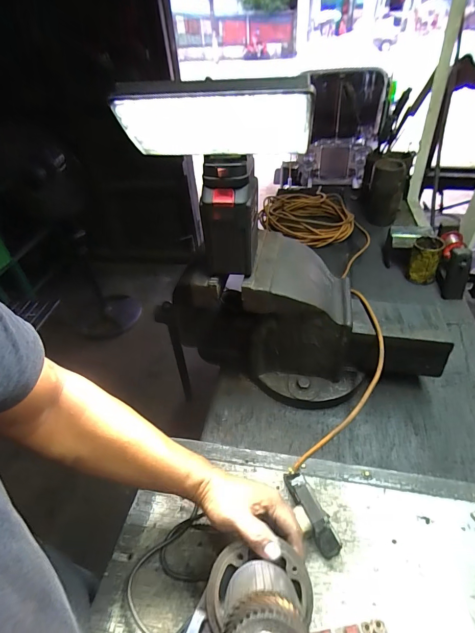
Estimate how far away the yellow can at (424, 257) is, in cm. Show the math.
Opposite edges: (430, 236), (419, 285)
Real size ≈ 13.9 cm
Size in pixels = sqrt((430 - 419)^2 + (285 - 236)^2) = 50 px
Focal length ≈ 340 px
Depth = focal length * real size / size in pixels = 340 * 13.9 / 50 = 94.5 cm
